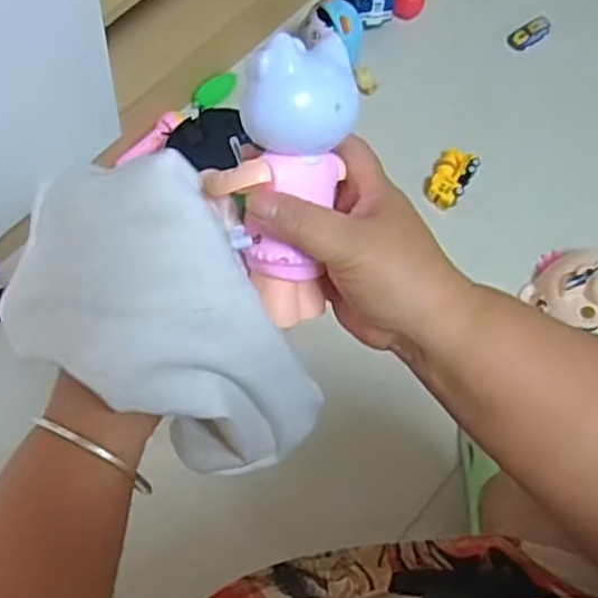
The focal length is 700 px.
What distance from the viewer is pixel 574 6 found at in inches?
46.93

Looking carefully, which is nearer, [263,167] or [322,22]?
[263,167]

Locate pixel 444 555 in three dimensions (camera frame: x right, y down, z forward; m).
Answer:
(0.104, 0.186, 0.518)

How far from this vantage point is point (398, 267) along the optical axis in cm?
33.8

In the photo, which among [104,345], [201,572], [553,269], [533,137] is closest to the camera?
[104,345]

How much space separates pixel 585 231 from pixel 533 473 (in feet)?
3.077

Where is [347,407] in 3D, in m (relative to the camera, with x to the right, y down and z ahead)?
(0.058, 0.136, 0.881)

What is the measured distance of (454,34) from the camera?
1262mm

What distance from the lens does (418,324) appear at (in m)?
0.344

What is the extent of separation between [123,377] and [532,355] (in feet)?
0.625

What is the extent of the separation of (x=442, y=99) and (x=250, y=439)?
1057mm

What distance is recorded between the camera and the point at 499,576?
45.4 centimetres

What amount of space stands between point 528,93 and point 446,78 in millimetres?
144

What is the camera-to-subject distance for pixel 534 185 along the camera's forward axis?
1248mm

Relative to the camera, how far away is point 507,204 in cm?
128.1

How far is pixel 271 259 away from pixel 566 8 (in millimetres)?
1047

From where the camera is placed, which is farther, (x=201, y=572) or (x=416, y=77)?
(x=416, y=77)

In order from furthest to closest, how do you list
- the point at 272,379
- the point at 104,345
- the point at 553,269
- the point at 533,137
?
the point at 533,137 → the point at 553,269 → the point at 272,379 → the point at 104,345

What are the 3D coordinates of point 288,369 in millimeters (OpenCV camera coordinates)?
(-6, 36, 352)

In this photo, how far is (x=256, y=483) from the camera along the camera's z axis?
0.872 m

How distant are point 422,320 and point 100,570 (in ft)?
0.621

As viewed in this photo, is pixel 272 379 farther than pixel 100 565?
Yes

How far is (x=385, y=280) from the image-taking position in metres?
0.335
